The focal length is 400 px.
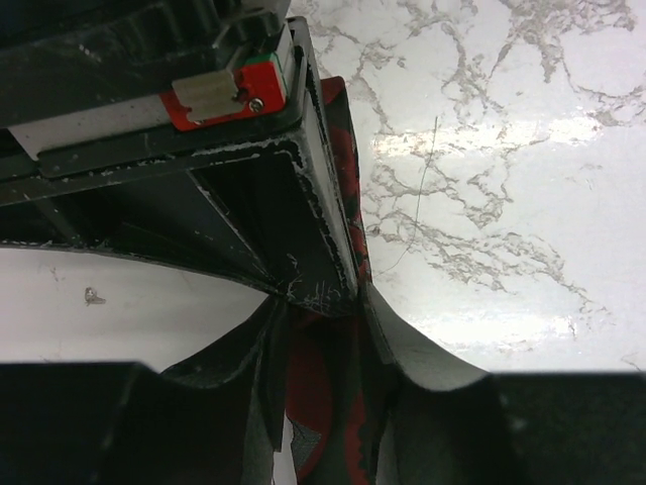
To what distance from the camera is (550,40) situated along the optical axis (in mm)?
148

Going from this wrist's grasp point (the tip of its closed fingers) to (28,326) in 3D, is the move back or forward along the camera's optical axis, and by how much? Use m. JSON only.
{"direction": "forward", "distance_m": 0.018}

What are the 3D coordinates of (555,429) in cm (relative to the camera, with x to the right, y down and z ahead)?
(1.8, 1.5, 3.1)

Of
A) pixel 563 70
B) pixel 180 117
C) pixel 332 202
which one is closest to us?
pixel 180 117

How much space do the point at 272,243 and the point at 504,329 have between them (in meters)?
0.105

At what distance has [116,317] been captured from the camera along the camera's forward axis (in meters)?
0.165

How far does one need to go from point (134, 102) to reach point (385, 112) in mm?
108

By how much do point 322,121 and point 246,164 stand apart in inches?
1.35

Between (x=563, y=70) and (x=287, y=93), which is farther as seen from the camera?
(x=563, y=70)

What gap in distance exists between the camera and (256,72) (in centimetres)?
6.1

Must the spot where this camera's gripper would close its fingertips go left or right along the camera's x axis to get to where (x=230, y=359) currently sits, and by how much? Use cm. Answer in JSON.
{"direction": "left", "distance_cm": 1.8}

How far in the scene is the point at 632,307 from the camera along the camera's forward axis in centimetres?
15.4

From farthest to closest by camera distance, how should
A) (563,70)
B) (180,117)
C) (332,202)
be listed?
1. (563,70)
2. (332,202)
3. (180,117)

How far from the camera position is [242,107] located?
6.2cm

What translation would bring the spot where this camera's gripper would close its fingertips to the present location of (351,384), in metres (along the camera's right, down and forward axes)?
(0.011, 0.038, 0.009)

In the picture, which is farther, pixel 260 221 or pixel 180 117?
pixel 260 221

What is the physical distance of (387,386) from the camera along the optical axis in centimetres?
7.0

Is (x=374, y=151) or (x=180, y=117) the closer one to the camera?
(x=180, y=117)

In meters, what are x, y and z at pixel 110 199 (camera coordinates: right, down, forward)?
(-0.052, -0.011, 0.094)

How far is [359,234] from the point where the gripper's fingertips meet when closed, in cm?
2.6

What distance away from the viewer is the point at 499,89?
0.150m

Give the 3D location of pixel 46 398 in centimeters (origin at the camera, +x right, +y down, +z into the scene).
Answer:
(-2.3, 1.3, 3.3)

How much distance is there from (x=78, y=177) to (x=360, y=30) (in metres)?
0.121

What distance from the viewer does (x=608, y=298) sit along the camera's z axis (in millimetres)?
154

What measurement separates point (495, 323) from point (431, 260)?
0.036 m

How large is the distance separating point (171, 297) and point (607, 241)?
175 millimetres

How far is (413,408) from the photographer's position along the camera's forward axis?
5.0 centimetres
